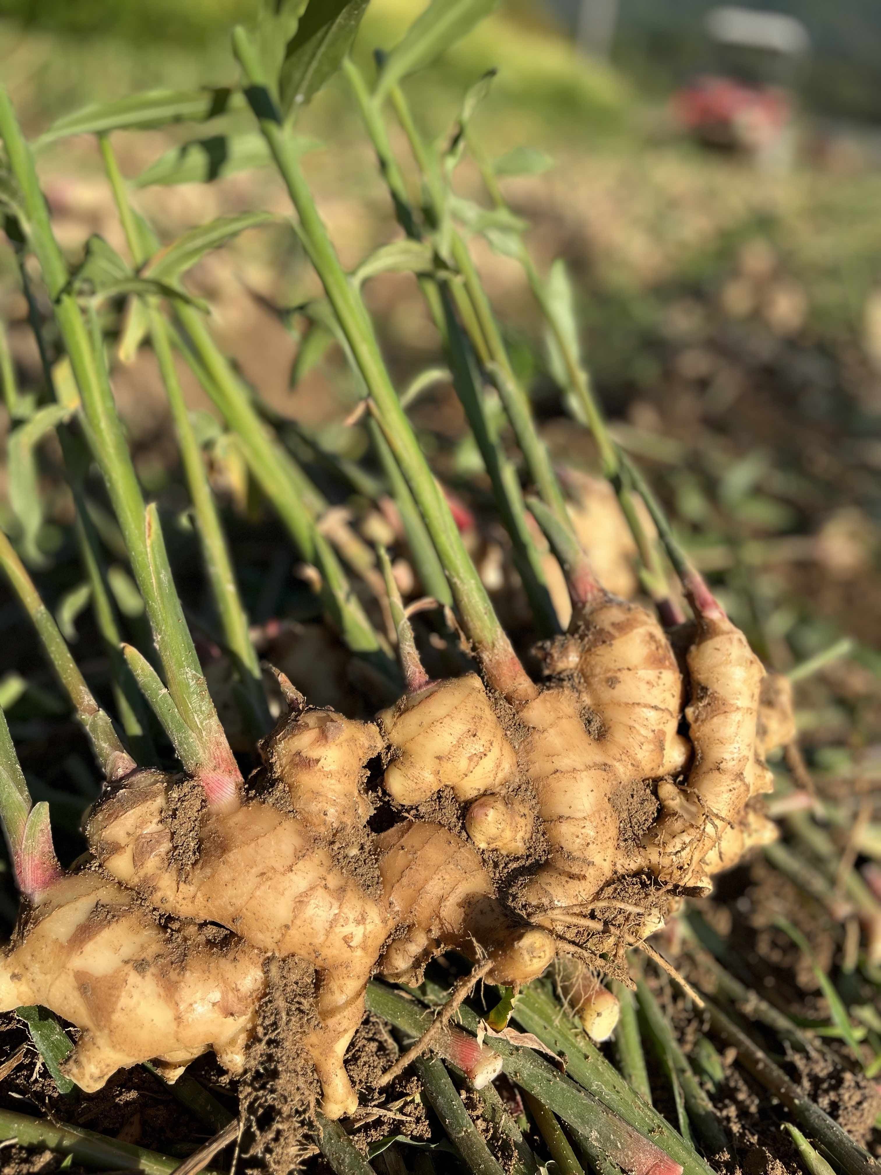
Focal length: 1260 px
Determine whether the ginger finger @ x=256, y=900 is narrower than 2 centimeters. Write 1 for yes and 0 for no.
0
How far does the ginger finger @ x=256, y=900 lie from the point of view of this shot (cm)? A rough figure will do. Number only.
41
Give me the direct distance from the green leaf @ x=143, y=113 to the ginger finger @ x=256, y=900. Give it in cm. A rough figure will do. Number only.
33
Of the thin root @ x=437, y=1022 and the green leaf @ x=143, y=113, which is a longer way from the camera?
green leaf
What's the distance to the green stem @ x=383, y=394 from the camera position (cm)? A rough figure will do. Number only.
47
